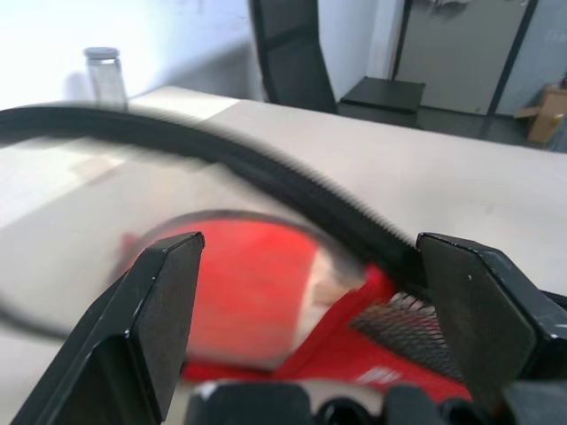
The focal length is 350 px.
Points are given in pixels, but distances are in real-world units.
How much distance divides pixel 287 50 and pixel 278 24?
65mm

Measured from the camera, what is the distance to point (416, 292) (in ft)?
0.331

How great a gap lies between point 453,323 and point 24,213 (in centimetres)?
44.5

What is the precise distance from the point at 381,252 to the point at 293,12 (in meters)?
0.944

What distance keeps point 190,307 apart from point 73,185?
16.31 inches

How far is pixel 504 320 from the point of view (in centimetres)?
6.5

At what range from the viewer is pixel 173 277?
7.7 centimetres

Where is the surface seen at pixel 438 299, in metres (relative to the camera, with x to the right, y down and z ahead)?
(0.040, 0.022, 0.090)

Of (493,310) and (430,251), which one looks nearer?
(493,310)

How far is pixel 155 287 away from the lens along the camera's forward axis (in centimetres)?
6.7

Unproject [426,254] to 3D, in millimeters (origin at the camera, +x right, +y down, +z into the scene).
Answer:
(39, 11, 95)

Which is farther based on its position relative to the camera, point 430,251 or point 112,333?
point 430,251

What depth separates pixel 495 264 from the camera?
0.072 metres

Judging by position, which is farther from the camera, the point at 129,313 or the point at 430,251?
the point at 430,251

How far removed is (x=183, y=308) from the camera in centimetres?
8.4

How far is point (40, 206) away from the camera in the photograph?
0.392m

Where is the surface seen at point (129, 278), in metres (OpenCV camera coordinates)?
(-0.031, 0.013, 0.069)

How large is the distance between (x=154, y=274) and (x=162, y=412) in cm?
2.7

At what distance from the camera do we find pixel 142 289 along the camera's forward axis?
66 millimetres

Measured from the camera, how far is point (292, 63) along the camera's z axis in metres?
0.894

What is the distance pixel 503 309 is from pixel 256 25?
852 mm
